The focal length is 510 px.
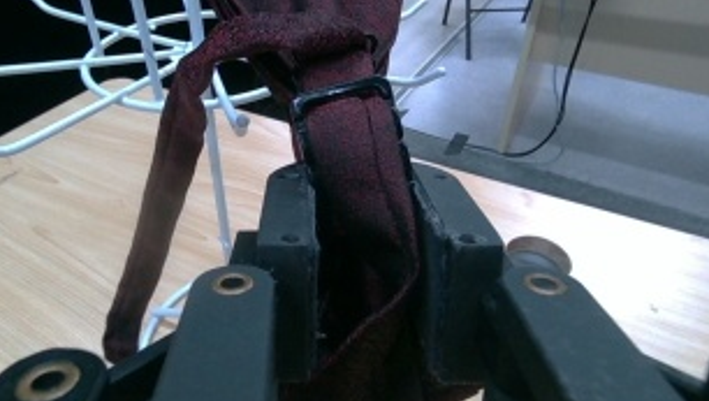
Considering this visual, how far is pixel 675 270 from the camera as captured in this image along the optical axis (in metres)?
0.397

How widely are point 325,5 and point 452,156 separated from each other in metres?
1.629

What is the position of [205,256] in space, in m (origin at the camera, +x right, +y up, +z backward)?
(-0.119, -0.044, -0.393)

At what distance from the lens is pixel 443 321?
3.06 inches

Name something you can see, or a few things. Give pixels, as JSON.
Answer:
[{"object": "dark red bow tie", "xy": [316, 42]}]

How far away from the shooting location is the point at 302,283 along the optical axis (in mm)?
73

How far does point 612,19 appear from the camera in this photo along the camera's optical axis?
131.2 centimetres

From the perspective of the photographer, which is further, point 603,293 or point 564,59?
point 564,59

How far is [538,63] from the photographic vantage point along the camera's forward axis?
1600mm

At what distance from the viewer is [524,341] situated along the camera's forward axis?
0.063m

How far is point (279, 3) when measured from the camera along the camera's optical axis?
106 mm

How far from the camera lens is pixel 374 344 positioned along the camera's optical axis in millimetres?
85

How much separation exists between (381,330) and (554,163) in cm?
170.5

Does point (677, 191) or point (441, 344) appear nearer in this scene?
point (441, 344)

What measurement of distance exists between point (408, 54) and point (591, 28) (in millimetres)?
1069

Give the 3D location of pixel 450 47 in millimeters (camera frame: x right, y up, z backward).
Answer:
(450, 724, -2389)

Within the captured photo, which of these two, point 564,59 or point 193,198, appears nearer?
point 193,198

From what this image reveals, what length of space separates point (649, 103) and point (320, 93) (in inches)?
86.76
